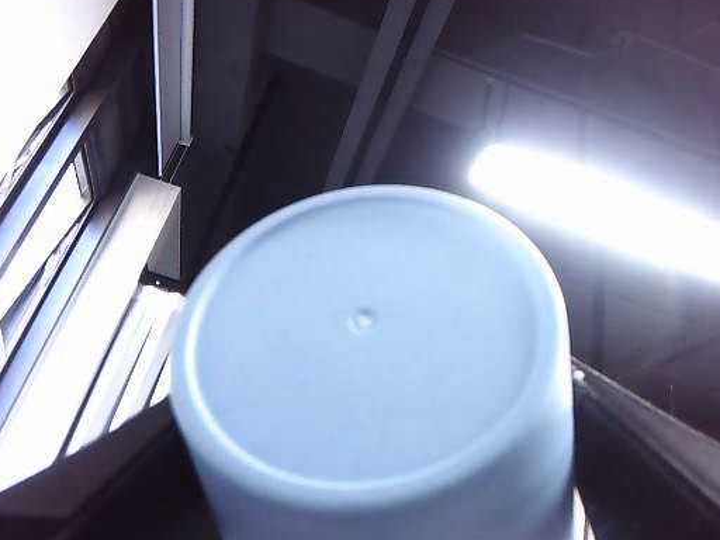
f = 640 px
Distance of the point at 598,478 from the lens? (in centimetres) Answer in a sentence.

The scene depth at the point at 598,478 is 11.6 centimetres.

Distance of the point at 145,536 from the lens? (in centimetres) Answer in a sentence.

The scene depth at the point at 145,536 is 10.2 centimetres.

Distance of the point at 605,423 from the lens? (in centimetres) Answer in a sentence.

The scene depth at the point at 605,423 is 10.8 centimetres.

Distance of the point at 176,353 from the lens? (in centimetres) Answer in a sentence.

The scene depth at the point at 176,353 is 9.3 centimetres.

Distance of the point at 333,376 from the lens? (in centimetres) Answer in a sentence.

The scene depth at the point at 333,376 is 8.8 centimetres.

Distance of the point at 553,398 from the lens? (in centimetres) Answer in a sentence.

The scene depth at the point at 553,398 is 8.3 centimetres.

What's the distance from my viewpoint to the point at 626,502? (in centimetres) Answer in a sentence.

The camera is separated from the point at 626,502 by 10.4 centimetres.

